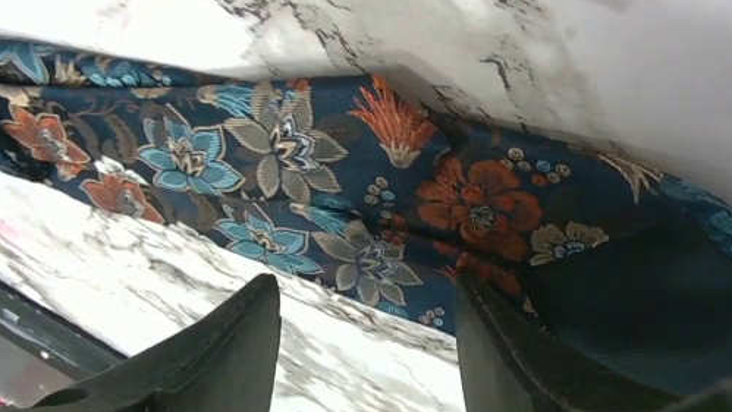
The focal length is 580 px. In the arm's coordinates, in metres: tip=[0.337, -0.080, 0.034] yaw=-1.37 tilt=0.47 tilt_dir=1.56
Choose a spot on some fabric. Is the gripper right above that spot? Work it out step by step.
Fabric: at (371, 195)
Going straight down, the gripper lands at: (385, 256)
Offset right in the image ≈ -0.003 m
Offset up in the image ≈ 0.022 m
Image right, in the arm's axes = (cos(yaw), sin(yaw)) = (cos(-1.37), sin(-1.37)) = (0.199, -0.980)
Image up, in the arm's axes = (-sin(yaw), cos(yaw)) = (0.980, 0.199)
Move = offset right · image right + offset up · image up = -0.003 · (0.199, -0.980) + 0.022 · (0.980, 0.199) = (0.021, 0.007) m
Goal = tip + move = (0.337, -0.080) + (0.021, 0.007) = (0.358, -0.073) m
Length of the move = √(0.021² + 0.007²) = 0.022 m
Lined up (within 0.02 m)? 0.022 ≥ 0.02, so no
